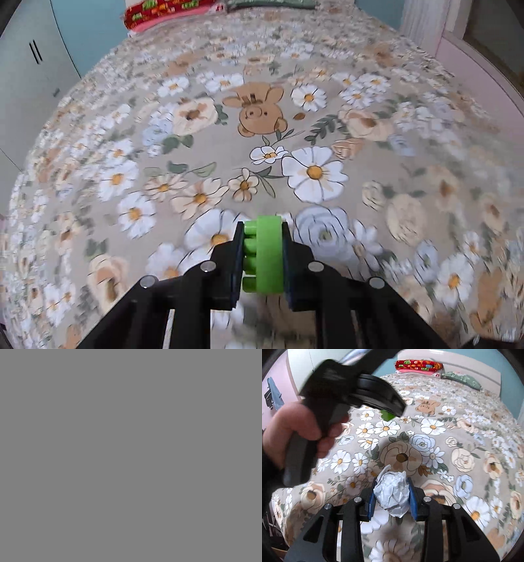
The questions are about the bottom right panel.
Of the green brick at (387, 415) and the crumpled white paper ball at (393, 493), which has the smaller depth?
crumpled white paper ball
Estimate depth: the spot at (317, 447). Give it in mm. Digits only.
85
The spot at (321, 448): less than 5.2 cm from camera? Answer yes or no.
No
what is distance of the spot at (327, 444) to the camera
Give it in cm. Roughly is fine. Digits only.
9
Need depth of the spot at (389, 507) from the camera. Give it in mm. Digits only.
88
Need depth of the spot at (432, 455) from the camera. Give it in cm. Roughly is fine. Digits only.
21
